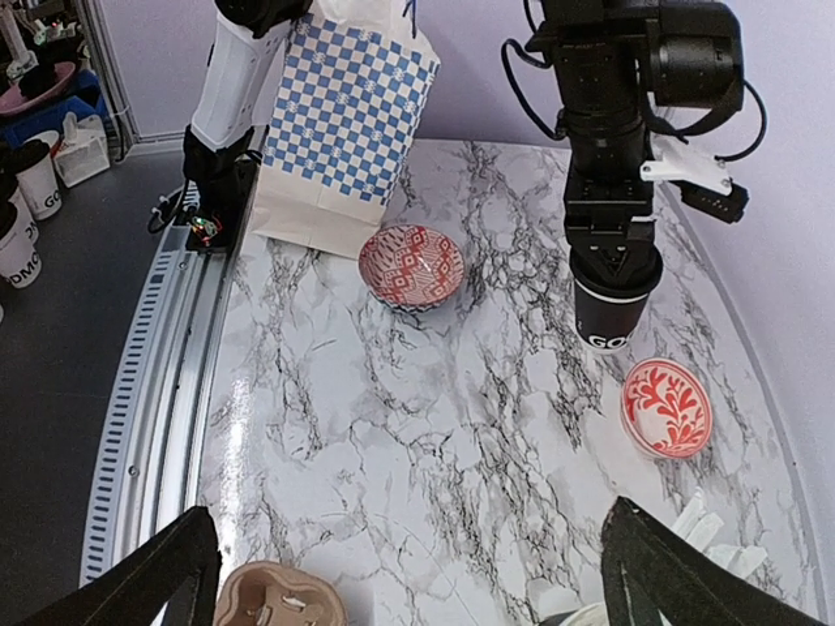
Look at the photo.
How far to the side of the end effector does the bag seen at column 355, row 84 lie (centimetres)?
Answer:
4.8 centimetres to the left.
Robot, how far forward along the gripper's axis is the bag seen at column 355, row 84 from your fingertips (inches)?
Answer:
15.2 inches.
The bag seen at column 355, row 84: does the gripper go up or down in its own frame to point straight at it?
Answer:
Up.
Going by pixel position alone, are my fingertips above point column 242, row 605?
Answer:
Yes.
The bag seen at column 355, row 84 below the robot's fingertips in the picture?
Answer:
No.
